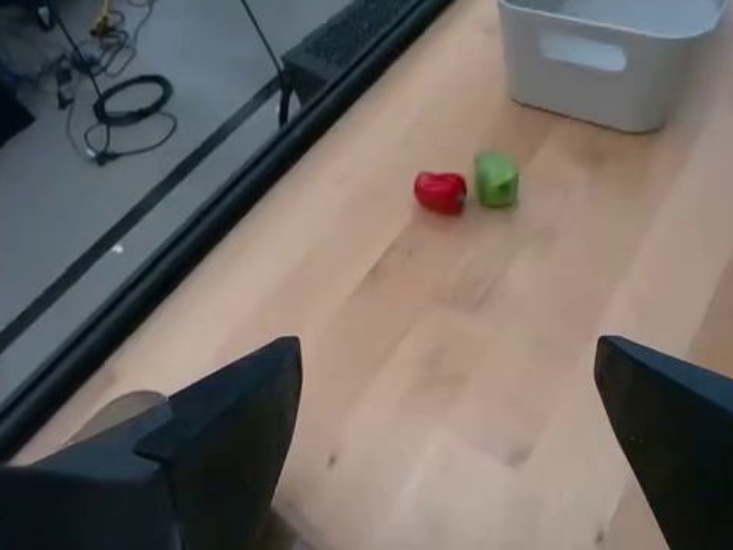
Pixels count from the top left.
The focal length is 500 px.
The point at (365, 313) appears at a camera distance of 31.5 cm.
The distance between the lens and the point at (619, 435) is 9.5 cm.
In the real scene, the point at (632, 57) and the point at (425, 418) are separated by 25.3 cm, point to point.
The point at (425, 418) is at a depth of 27.1 cm.
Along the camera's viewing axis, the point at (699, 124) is 33.9 cm out.
